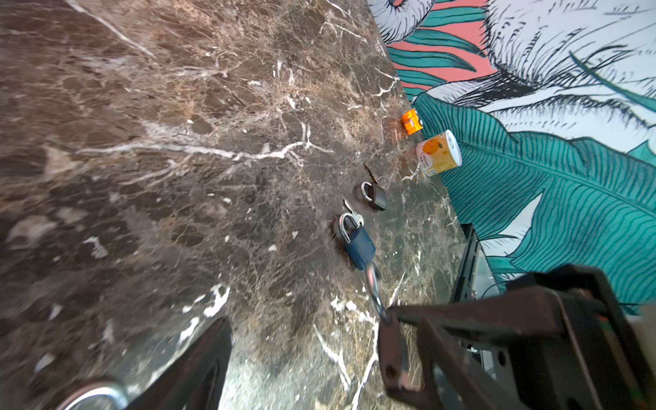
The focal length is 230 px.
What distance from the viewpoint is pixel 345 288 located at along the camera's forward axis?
0.250 m

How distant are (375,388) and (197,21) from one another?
38.1 centimetres

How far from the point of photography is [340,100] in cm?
34.4

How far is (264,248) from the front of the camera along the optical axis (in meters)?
0.198

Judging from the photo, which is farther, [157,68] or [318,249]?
[318,249]

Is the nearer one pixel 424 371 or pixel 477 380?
pixel 477 380

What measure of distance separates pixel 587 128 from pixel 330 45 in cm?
52.5

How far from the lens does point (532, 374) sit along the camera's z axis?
0.117m

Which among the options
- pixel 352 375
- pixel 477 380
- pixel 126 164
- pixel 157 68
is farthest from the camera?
pixel 352 375

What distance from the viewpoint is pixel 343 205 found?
28.6 centimetres

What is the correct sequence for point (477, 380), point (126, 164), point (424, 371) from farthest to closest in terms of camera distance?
point (126, 164), point (424, 371), point (477, 380)

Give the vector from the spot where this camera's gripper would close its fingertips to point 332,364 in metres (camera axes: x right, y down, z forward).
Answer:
(0.011, 0.094, 0.120)

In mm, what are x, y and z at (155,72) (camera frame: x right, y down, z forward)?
(-126, -89, 175)

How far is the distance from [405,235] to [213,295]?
0.973ft

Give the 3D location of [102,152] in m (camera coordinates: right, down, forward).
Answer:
(-0.134, -0.026, 0.141)

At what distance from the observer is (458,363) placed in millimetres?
68

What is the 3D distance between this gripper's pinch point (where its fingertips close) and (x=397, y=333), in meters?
0.053

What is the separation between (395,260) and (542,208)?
1.504 ft

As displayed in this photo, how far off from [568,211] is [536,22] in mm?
375

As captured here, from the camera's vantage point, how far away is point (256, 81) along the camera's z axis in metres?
0.241

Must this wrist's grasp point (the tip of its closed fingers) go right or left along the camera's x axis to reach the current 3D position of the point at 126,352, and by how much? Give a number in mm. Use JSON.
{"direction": "left", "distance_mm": 106}

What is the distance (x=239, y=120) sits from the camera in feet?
0.703

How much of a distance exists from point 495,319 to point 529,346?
0.026m

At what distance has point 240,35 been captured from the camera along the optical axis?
0.242m

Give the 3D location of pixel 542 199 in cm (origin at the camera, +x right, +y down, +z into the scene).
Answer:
(51.1, 0.3, 52.9)

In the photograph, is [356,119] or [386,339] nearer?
[386,339]

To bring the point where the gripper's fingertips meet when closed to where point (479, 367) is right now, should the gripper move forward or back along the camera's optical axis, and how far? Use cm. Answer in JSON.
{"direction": "back", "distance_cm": 2.8}
